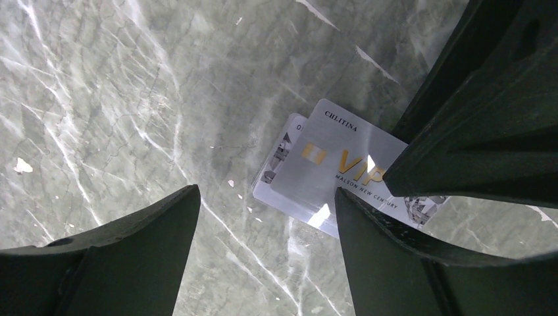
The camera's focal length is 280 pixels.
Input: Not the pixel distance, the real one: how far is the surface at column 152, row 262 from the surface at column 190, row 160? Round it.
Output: 8 centimeters.
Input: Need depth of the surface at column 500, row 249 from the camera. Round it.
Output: 17 centimeters.
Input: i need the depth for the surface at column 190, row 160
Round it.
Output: 17 centimeters.
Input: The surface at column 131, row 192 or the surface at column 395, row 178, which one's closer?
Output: The surface at column 395, row 178.
